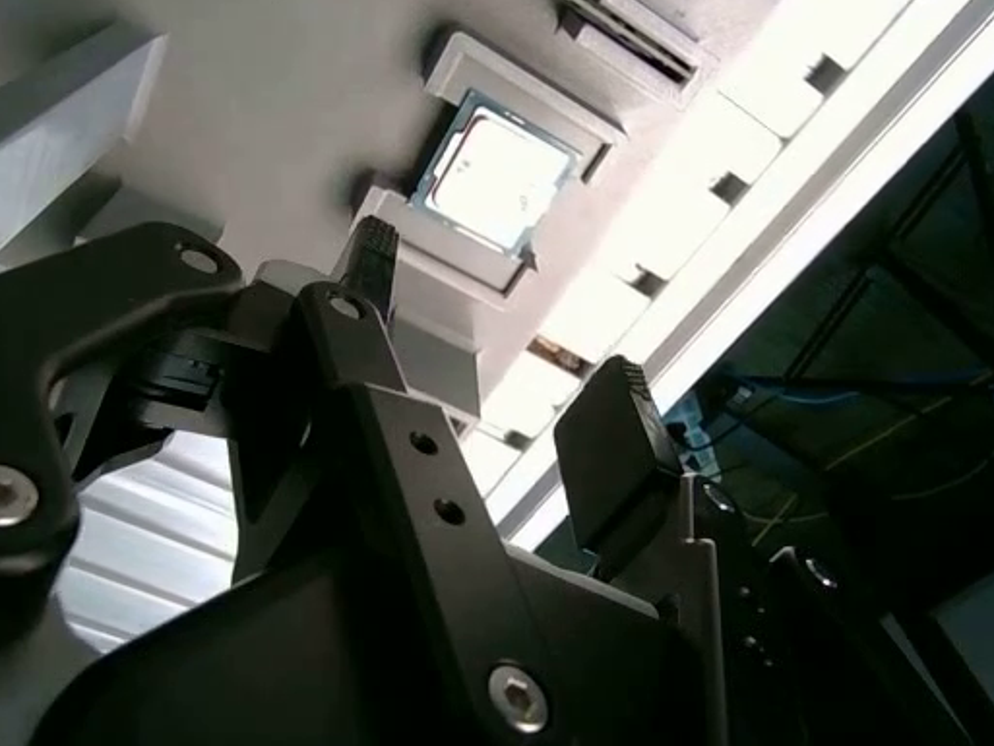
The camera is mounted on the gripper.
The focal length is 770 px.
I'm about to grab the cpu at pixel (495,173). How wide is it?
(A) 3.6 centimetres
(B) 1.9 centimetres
(A)

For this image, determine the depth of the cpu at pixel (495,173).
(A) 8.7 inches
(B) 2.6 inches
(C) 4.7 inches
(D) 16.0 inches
(A)

